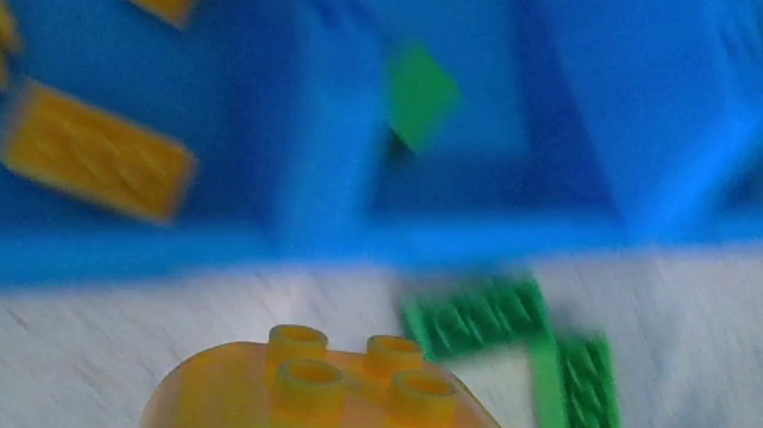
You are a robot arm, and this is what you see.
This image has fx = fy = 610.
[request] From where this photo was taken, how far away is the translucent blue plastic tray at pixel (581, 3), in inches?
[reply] Around 10.7 in
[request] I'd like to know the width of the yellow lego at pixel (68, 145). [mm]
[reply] Around 34 mm
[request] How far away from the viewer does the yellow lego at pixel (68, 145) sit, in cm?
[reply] Around 22.7 cm
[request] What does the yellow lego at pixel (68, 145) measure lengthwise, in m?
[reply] Around 0.066 m
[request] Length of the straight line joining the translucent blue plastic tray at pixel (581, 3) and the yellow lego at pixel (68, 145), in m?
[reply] Around 0.226 m
